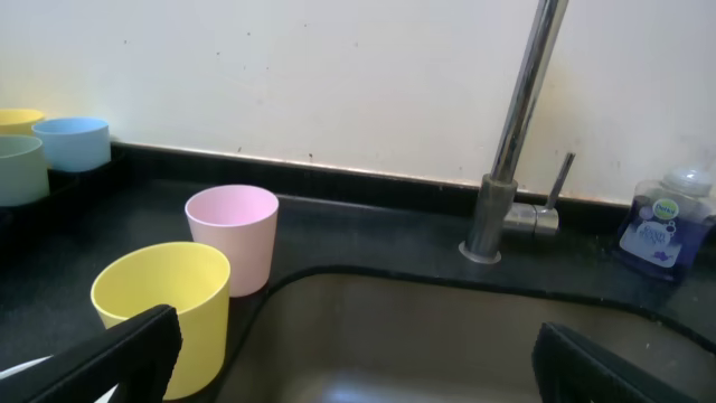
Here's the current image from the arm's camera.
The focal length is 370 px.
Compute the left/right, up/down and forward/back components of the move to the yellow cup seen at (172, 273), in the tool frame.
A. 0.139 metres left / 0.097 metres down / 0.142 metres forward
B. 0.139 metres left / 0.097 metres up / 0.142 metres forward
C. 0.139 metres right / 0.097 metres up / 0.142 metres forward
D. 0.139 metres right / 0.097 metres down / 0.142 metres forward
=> A
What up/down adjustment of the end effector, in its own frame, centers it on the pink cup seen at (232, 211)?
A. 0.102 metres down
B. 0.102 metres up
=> A
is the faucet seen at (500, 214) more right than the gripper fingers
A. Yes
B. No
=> A
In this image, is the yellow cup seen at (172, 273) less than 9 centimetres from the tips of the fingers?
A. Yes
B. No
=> B
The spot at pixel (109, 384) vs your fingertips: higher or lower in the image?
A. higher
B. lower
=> B
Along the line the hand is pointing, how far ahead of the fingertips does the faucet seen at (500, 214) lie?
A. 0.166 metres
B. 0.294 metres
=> B
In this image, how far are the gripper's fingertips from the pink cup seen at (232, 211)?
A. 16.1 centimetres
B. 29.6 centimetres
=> B
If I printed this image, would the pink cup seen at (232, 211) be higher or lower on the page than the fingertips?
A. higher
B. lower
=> A
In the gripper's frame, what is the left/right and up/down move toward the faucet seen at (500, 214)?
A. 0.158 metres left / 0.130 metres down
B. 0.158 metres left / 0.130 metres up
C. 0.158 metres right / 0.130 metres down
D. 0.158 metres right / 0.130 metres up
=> C
